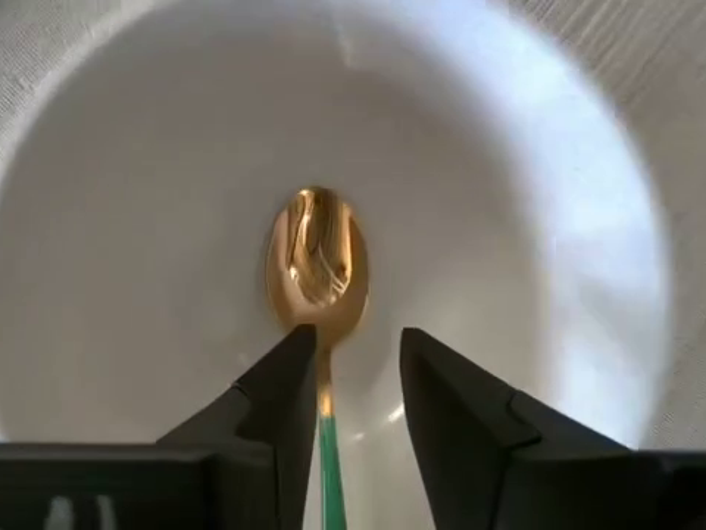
how far do I still have to push forward to be even with the gold spoon at (x=312, y=267)
(in millimeters) around 54 mm
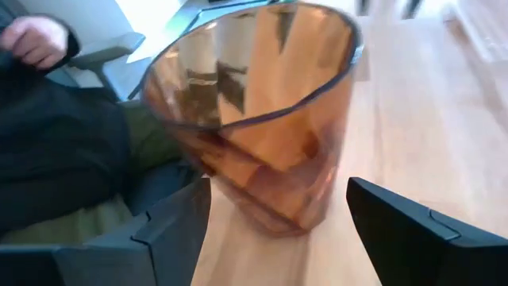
how far do I still have to push forward to be even with the amber cup at (x=248, y=83)
(in millimeters) around 60 mm
